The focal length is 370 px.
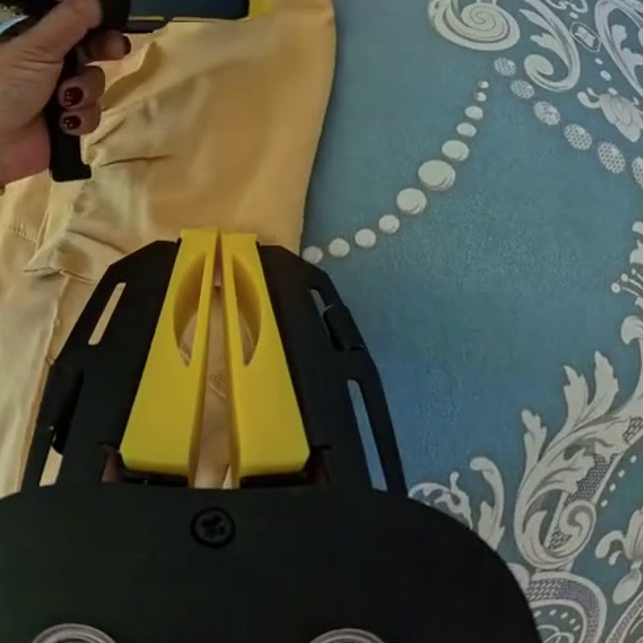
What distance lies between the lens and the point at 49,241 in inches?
9.49

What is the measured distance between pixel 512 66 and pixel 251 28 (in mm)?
208

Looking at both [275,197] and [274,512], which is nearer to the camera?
[274,512]

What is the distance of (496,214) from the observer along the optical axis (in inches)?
7.81

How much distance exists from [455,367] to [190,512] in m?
0.164

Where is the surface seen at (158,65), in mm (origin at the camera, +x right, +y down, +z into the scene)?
(-136, -227, 249)

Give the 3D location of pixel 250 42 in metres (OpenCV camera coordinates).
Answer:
(-0.045, -0.219, 0.233)

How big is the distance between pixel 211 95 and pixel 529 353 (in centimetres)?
27.0

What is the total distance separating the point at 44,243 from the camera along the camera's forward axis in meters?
0.245

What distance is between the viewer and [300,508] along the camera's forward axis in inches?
2.18

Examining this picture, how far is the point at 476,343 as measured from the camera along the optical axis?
189 mm

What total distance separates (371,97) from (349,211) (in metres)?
0.089

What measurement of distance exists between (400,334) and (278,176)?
0.390 ft

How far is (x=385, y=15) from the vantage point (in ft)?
0.777

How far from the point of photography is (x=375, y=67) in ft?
0.752

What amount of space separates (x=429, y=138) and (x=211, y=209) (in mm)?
149

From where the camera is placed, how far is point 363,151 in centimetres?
22.0

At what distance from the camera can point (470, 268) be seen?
196 mm

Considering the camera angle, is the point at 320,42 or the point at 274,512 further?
the point at 320,42

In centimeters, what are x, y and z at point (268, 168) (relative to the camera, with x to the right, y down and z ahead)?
(-3.1, -9.6, 21.8)

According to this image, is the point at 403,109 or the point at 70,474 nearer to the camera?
the point at 70,474
